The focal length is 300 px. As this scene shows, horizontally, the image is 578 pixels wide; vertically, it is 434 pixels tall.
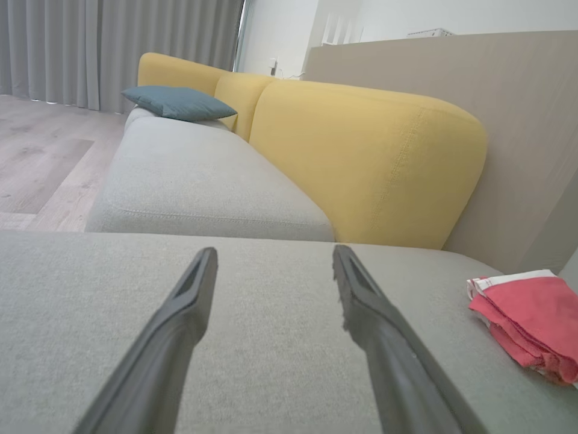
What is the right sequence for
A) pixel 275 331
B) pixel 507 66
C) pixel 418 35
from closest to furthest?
pixel 275 331 → pixel 507 66 → pixel 418 35

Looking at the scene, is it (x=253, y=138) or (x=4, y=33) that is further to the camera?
(x=4, y=33)

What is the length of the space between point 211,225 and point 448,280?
18.13 inches

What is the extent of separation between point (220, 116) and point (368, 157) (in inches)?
49.79

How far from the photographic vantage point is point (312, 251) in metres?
0.49

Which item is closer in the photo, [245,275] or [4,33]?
[245,275]

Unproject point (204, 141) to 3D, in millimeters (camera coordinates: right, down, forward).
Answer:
(-325, -288, 1127)

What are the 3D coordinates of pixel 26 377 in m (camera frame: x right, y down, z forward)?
(-0.188, 0.115, 0.188)

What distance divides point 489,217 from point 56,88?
12.682ft

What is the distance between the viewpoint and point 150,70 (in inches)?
99.55

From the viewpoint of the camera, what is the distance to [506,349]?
1.188ft

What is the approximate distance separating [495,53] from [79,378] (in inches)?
43.21

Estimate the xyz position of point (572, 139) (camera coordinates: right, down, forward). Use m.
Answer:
(0.616, -0.168, 0.650)

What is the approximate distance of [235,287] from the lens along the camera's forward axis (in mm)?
339

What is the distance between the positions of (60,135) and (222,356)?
8.034 ft

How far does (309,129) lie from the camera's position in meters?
1.04

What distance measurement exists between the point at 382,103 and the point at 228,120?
1.35m

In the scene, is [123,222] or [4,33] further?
[4,33]

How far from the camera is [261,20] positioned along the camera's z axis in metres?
2.69

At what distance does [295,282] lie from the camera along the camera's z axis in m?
0.38

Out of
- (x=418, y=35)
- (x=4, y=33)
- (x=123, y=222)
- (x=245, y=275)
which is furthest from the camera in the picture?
(x=4, y=33)

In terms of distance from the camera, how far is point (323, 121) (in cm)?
96.5

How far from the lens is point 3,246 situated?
0.32 metres
